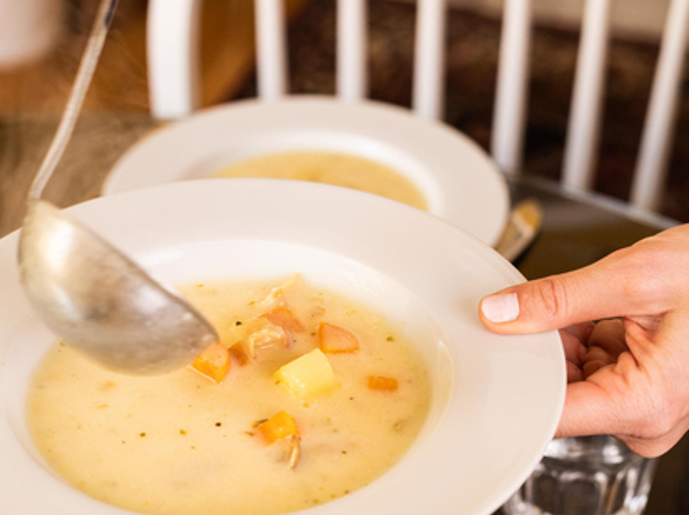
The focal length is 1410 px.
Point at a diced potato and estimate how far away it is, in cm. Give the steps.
Location: (307, 375)
Opposite edges: (276, 377), (334, 374)
Size in the image = √((334 − 276)² + (377 − 374)²) = 58 px
True size ≈ 2.3 cm
Distance = focal length × true size / size in the image = 1410 × 2.3 / 58 = 55.9 cm
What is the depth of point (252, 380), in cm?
57.1
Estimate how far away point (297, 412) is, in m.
0.549
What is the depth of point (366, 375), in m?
0.571
